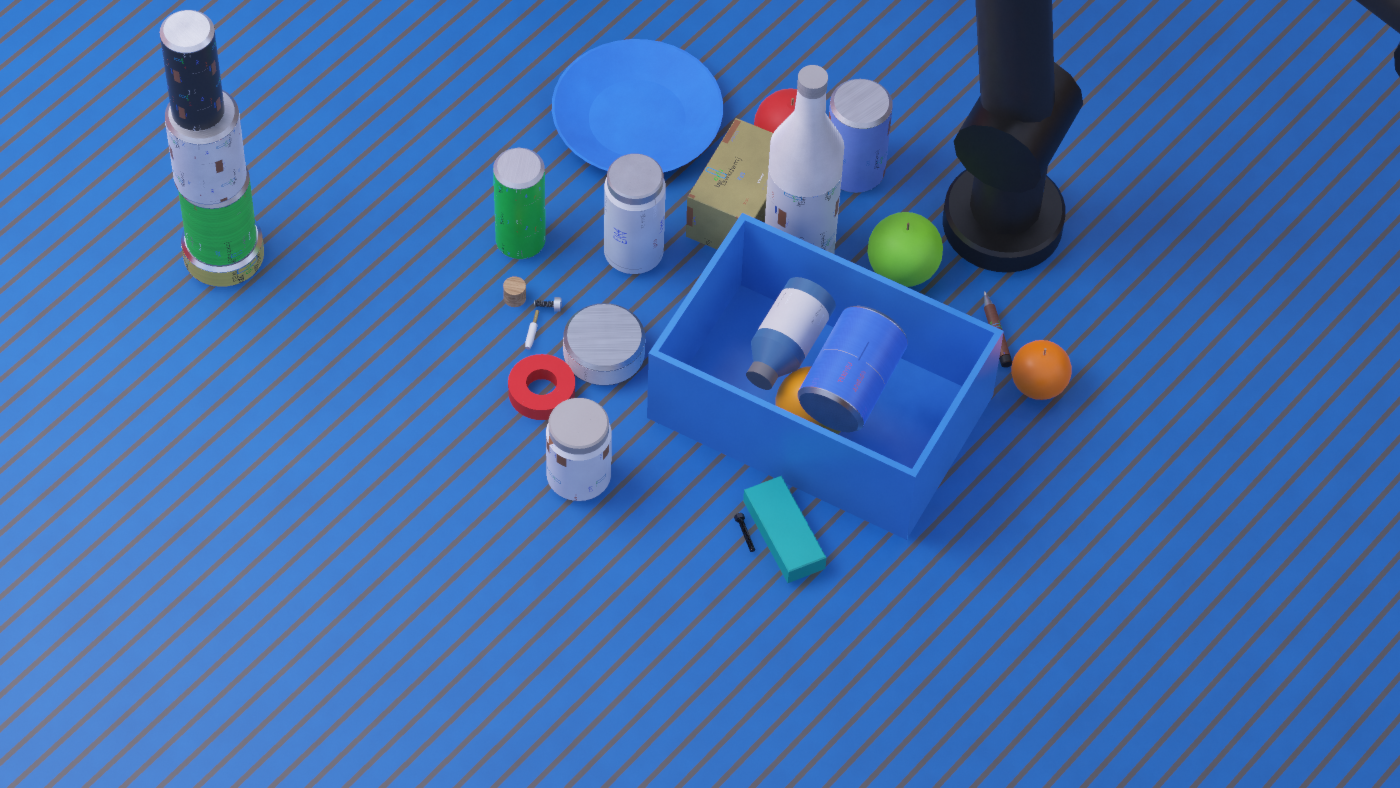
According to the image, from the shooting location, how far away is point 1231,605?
3830mm

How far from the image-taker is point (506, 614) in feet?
12.476

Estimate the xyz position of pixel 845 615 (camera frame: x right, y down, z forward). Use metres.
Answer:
(0.145, 0.221, 3.812)

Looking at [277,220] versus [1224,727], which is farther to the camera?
[277,220]

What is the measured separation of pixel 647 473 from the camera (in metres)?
3.898

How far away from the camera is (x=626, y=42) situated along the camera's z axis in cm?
417.3

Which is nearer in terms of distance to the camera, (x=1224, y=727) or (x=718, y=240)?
(x=1224, y=727)

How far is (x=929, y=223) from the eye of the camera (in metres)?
4.001

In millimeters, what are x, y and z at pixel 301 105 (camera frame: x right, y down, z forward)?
(-433, -313, 4144)

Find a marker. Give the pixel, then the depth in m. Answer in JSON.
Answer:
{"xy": [997, 324], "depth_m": 3.995}

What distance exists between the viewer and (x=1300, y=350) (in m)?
4.002

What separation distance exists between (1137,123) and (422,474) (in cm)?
89.1

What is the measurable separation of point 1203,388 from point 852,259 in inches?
15.56

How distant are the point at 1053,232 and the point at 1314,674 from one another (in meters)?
0.564

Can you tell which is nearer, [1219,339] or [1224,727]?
[1224,727]

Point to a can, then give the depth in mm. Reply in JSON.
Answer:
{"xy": [192, 70], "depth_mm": 3717}

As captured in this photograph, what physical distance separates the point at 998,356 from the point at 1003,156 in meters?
0.204

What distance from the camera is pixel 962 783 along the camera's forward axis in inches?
146.16

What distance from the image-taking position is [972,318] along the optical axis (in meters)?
3.868
